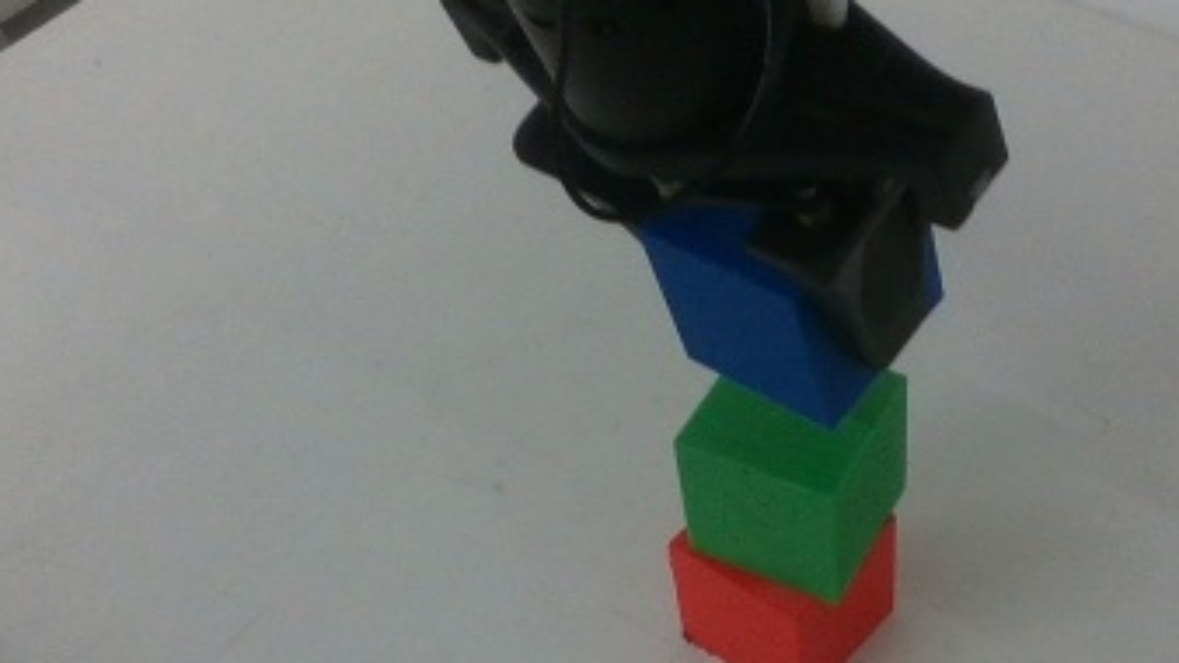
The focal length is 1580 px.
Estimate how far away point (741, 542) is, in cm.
45.8
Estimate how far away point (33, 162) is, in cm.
68.3
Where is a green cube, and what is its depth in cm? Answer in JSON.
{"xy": [793, 486], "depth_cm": 42.2}
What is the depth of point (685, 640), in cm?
51.4
